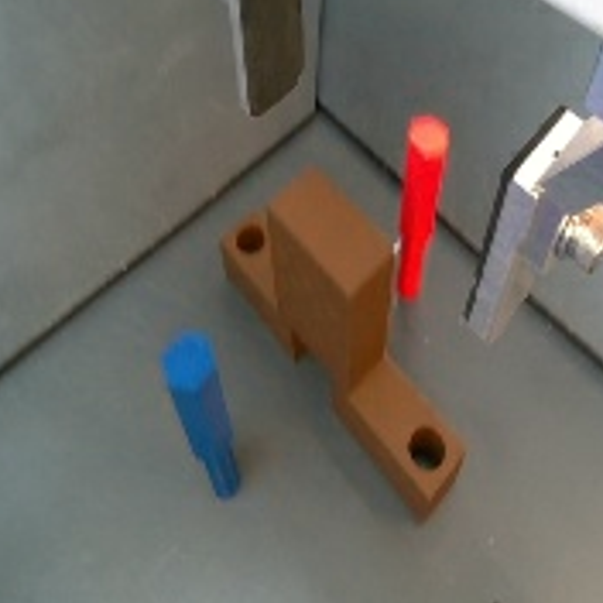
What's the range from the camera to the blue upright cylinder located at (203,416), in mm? 236 millimetres
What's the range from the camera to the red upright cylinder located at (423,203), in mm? 301 millimetres
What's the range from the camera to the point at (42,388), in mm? 343 millimetres
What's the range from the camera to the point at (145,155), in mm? 377 millimetres
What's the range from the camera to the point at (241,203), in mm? 407 millimetres
